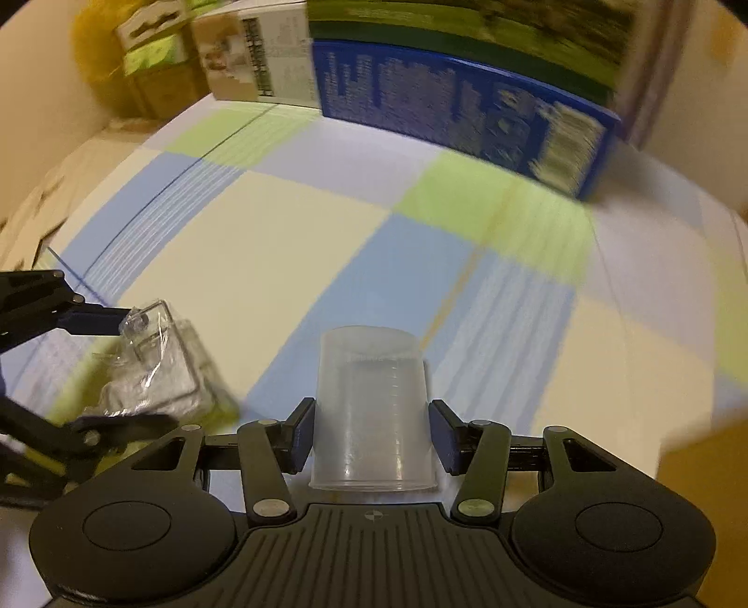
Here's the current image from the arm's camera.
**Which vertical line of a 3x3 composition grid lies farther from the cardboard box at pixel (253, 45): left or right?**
right

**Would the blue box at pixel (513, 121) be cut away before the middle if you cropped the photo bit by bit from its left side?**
no

